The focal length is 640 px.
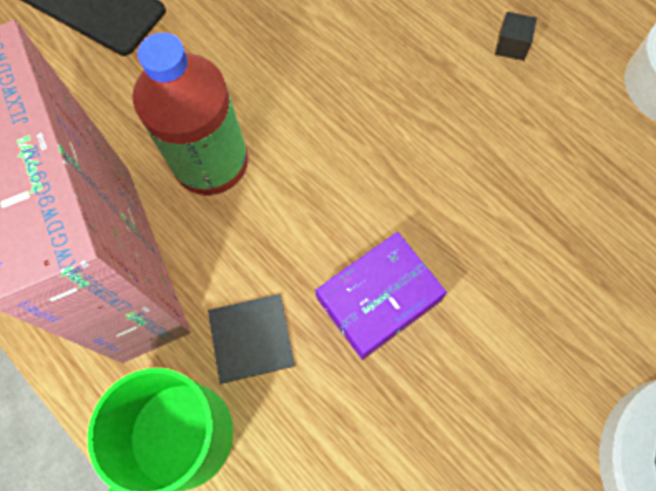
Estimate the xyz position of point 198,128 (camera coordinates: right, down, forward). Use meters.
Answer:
(-0.094, -0.084, 0.459)

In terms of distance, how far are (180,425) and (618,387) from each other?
0.347 metres

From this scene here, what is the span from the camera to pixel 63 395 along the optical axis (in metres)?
0.515

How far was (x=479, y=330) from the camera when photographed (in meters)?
0.521

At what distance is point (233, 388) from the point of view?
1.681 ft

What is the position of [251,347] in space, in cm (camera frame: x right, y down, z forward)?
(-6.2, 8.2, 51.8)

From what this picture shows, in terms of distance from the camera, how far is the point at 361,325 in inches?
19.37

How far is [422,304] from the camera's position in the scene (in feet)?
1.627

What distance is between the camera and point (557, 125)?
0.579m

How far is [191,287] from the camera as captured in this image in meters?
0.540

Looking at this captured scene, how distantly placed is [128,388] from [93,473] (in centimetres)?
95.4

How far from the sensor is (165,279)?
513mm
